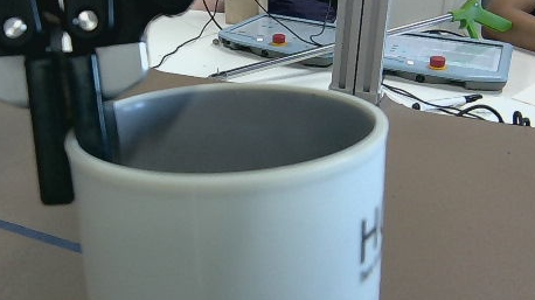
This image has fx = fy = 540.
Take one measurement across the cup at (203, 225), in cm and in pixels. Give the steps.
Actual size ≈ 7.4 cm
Edge pixels: (81, 225), (381, 225)
Size in the image = 381 - 81 = 300 px
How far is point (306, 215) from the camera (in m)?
0.116
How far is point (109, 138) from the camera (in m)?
0.145
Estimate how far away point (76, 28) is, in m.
0.138
